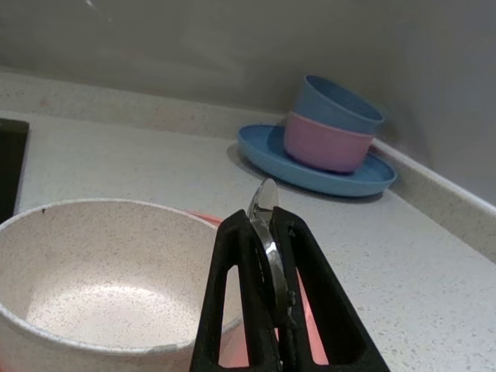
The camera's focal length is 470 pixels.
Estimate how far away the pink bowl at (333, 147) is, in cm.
61.0
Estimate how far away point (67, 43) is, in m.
0.559
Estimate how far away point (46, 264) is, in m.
0.238
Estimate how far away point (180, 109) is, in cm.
63.2
